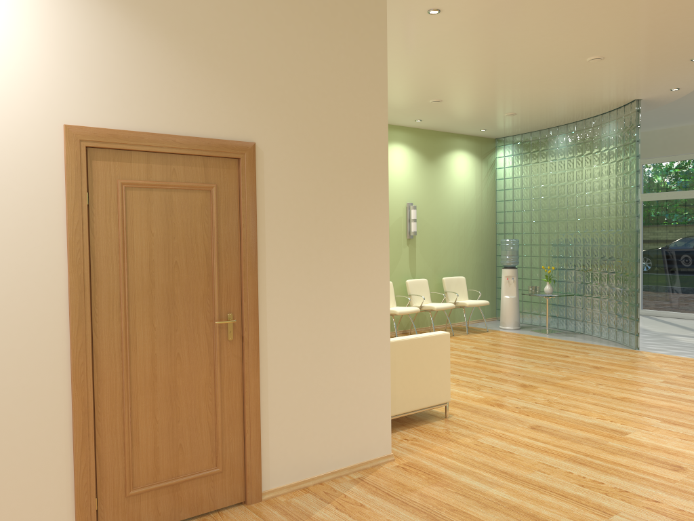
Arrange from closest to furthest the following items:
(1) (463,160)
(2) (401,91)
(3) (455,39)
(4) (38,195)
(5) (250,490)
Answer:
(4) (38,195)
(5) (250,490)
(3) (455,39)
(2) (401,91)
(1) (463,160)

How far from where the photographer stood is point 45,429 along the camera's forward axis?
2.87 m

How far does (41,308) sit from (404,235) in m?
7.33

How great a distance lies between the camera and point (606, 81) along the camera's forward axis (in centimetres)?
702

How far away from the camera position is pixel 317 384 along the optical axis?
382cm

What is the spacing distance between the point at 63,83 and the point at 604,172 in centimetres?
796

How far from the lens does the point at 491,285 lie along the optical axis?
1108 cm

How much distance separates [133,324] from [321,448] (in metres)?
1.47

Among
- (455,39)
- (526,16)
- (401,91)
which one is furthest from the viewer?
(401,91)

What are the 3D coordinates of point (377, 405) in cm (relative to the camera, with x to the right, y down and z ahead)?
(21, 99, 413)

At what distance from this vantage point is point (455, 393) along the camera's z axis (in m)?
6.00

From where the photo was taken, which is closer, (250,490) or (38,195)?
(38,195)

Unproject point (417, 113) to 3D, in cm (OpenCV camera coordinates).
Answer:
(102, -213, 873)

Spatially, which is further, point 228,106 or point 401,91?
point 401,91

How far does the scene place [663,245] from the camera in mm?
11310

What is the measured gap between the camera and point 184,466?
130 inches

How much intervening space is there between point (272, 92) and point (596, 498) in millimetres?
3077

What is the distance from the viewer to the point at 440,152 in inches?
403

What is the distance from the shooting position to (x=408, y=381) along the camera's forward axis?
4870 mm

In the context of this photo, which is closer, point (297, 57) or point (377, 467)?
point (297, 57)

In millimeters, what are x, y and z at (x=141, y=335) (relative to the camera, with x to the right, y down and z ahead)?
(-1075, 393, 3153)

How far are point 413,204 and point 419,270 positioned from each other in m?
1.09

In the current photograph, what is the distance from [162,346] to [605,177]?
761 cm
